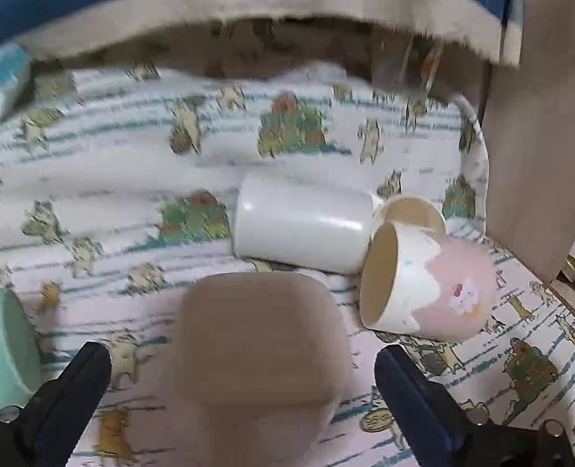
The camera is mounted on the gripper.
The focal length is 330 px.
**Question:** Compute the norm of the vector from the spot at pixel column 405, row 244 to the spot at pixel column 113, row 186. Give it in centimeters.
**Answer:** 24.2 cm

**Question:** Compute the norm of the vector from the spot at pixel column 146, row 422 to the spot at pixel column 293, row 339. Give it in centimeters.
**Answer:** 12.8 cm

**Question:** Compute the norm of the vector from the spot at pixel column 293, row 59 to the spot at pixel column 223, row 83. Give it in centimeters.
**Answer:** 14.6 cm

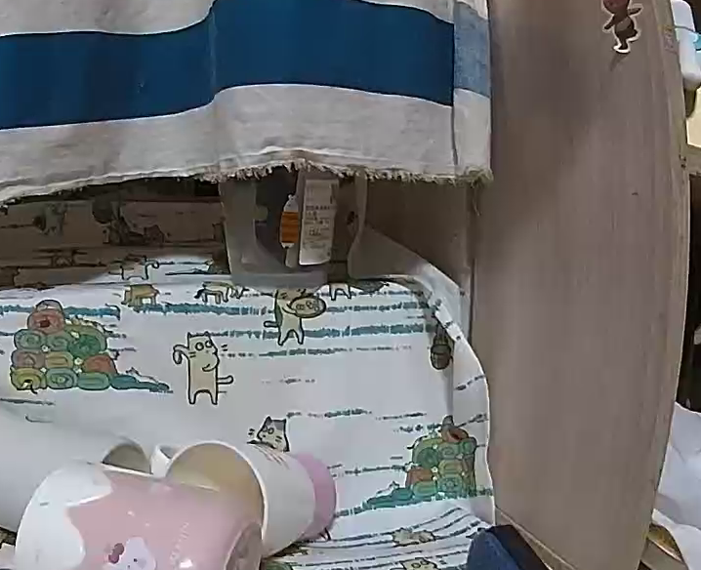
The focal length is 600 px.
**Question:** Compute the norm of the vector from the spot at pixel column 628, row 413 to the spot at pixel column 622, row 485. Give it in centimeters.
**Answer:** 4.1 cm

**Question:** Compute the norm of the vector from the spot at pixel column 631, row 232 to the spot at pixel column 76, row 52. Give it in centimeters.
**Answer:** 36.0 cm

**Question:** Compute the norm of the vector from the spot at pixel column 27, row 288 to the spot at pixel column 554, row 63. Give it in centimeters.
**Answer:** 40.4 cm

